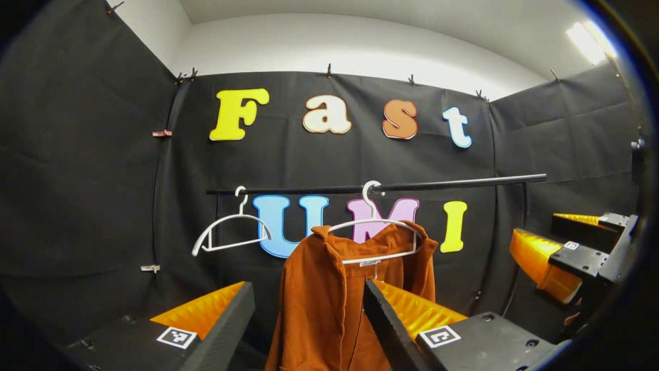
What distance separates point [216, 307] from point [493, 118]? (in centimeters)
166.5 centimeters
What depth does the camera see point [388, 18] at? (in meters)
1.732 meters
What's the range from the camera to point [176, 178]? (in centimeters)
93.4 centimeters
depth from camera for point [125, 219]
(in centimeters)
62.3 centimeters
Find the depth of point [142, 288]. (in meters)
0.624 meters
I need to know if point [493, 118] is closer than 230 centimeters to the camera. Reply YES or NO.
YES
